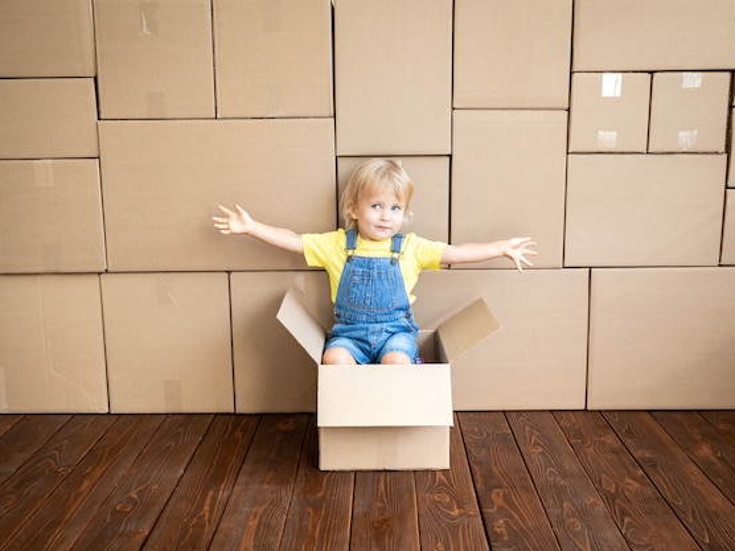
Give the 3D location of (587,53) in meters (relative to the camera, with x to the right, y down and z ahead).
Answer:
(0.62, -0.63, 1.89)

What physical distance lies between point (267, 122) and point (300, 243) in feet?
1.19

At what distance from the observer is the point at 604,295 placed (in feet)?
6.60

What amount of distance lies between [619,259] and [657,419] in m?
0.50

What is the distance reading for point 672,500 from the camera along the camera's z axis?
157 centimetres

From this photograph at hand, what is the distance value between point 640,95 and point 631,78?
0.18ft

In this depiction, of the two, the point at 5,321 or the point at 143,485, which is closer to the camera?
the point at 143,485

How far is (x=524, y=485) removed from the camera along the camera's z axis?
64.5 inches

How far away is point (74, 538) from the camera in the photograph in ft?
4.72

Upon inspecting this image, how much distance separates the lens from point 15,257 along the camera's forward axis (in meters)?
2.02

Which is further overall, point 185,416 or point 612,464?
point 185,416

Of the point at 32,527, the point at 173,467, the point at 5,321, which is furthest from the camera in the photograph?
the point at 5,321

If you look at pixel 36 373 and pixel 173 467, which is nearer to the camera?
pixel 173 467

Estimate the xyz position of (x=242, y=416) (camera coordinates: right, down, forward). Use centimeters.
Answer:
(-38, 44, 208)

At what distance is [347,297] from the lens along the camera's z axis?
190 cm

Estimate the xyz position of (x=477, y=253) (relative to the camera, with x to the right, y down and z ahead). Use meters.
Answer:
(0.31, -0.06, 1.88)

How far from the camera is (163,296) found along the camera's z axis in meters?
2.03

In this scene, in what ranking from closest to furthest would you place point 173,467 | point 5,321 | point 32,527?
point 32,527 → point 173,467 → point 5,321

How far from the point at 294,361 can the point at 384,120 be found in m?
0.77

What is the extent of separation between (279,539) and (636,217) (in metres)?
1.34

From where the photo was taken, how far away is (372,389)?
5.38 feet

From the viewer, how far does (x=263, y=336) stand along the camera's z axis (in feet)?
6.71

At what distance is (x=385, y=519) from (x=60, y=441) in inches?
39.5
